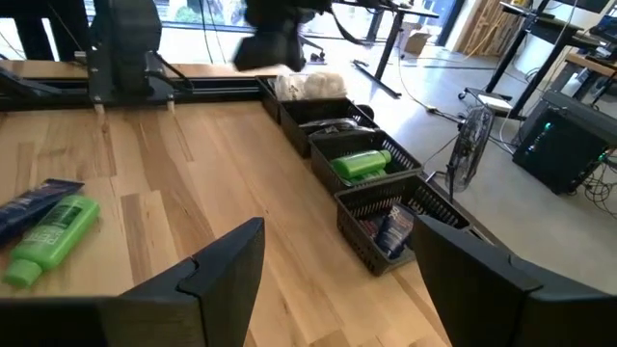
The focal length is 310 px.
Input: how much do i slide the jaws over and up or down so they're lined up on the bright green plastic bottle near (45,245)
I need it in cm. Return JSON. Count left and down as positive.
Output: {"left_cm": 26.0, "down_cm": 10.8}
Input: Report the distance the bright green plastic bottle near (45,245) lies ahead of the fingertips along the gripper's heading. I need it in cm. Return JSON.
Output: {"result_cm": 14.9}
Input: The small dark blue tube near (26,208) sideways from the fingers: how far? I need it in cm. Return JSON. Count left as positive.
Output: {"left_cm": 30.5}
